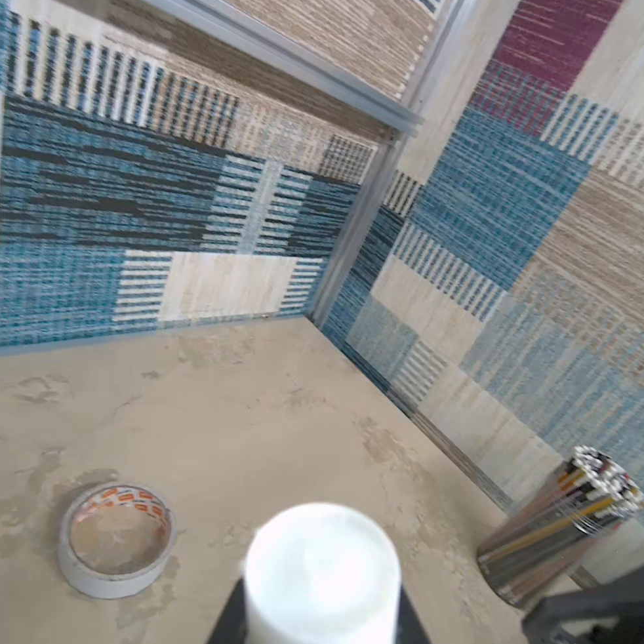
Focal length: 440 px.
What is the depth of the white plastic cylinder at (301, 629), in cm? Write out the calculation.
Actual span ~ 2.1 cm
Edges: (247, 628), (395, 631)
Span in the image = sqrt((395 - 247)**2 + (631 - 628)**2) = 148 px
Distance from the camera = focal length * actual span / span in the image = 440 * 2.1 / 148 = 6.2 cm
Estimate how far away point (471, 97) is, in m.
0.687
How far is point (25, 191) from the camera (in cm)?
45.3
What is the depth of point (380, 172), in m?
0.791
